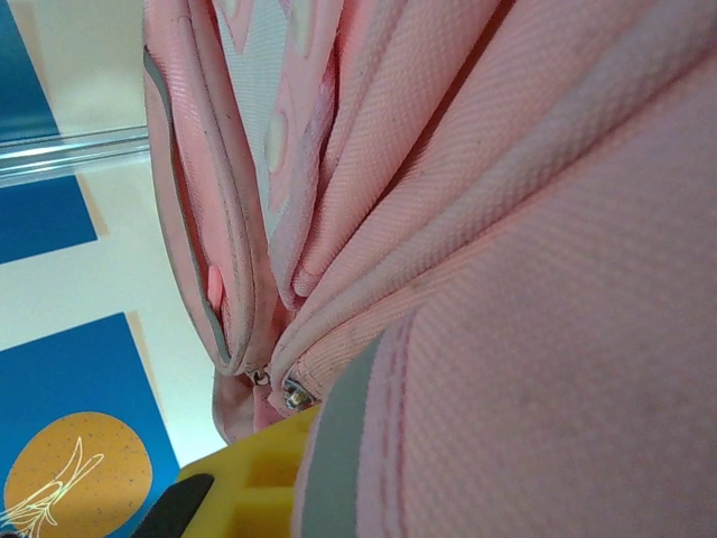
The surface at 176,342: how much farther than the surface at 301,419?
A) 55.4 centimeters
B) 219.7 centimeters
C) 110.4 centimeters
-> A)
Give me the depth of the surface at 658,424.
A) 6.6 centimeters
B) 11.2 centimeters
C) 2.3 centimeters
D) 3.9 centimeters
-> D)
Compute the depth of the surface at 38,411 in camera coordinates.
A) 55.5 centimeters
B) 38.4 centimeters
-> A)
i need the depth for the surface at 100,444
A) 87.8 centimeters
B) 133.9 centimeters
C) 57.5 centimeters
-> C)
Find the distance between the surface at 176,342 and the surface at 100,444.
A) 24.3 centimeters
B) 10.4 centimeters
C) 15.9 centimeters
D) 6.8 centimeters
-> C)
